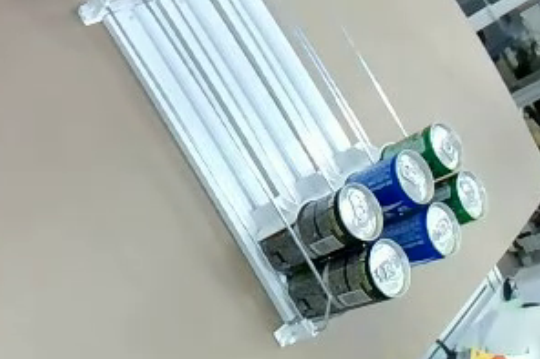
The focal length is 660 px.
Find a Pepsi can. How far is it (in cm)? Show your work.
Location: (400, 181)
Endpoints: (381, 159), (407, 211)
Size in pixels = √((407 - 381)² + (211 - 159)²) = 58 px
Real size ≈ 5.3 cm
Distance = focal length × real size / size in pixels = 660 × 5.3 / 58 = 60.3 cm
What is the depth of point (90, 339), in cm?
53.0
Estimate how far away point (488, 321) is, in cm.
102.5
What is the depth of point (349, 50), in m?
0.796
